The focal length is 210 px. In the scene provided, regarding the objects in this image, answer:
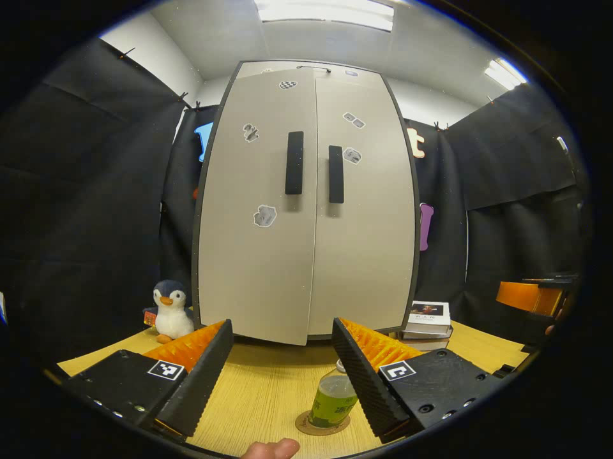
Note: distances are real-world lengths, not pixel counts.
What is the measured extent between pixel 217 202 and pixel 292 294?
0.865 ft

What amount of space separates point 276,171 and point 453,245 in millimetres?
1241

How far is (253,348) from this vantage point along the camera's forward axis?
1.689 feet

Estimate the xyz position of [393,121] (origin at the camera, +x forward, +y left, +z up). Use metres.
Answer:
(0.463, -0.247, 0.340)

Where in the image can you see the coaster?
(305,424)

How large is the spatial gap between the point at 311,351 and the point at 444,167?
1.39m

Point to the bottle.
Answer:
[333,400]

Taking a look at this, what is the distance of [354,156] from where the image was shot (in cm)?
44.0

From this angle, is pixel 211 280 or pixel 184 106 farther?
pixel 184 106

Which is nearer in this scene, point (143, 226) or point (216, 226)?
point (216, 226)

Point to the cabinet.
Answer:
[305, 210]

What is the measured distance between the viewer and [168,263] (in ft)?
3.40

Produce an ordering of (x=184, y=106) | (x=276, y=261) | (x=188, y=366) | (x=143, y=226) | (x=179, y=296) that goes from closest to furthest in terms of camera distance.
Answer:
(x=188, y=366)
(x=276, y=261)
(x=179, y=296)
(x=143, y=226)
(x=184, y=106)

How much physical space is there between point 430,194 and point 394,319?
3.181 feet

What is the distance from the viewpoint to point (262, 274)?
1.205 ft

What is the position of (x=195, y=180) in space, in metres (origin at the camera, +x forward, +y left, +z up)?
(1.082, 0.662, 0.339)

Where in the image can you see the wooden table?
(265, 395)

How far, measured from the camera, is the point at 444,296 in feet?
3.57

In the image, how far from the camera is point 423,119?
46.63 inches

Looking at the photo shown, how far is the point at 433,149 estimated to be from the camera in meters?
1.09

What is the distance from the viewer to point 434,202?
108.1cm
